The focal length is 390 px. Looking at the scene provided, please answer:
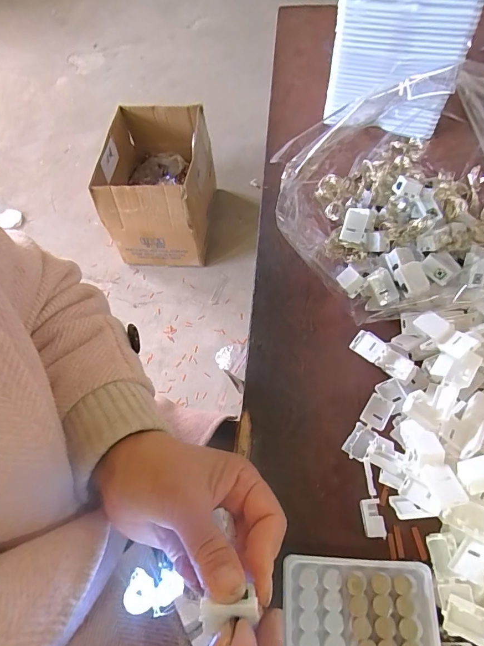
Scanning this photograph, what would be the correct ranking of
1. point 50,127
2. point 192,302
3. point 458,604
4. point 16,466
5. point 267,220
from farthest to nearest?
point 50,127 → point 192,302 → point 267,220 → point 458,604 → point 16,466

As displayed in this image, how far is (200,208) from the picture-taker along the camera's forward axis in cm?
121.1

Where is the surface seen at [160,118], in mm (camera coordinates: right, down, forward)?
(-252, -627, 1261)

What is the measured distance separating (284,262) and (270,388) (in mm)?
137

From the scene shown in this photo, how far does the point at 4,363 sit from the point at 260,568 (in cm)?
17.0

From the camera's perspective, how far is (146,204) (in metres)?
1.094

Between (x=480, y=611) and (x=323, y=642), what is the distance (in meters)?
0.096

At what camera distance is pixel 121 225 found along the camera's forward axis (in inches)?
45.68

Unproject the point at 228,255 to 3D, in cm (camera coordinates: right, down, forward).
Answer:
(-4.5, -21.9, 133.0)

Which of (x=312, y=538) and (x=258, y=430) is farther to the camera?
(x=258, y=430)

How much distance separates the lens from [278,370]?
34.2 cm

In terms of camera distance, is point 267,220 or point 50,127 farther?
point 50,127

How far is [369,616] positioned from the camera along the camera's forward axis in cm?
23.2

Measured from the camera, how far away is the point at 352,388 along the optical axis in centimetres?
32.3

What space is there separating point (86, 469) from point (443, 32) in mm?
489

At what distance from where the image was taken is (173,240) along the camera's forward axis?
1185 millimetres

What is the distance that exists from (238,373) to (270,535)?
0.921 m

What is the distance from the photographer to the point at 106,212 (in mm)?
1125

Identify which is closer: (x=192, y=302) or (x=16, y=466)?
(x=16, y=466)

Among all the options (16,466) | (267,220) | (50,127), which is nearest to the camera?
(16,466)

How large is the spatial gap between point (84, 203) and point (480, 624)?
160.8 cm

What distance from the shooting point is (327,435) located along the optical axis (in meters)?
0.309

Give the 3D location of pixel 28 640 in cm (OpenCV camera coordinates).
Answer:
(-9.4, 14.0, 16.1)
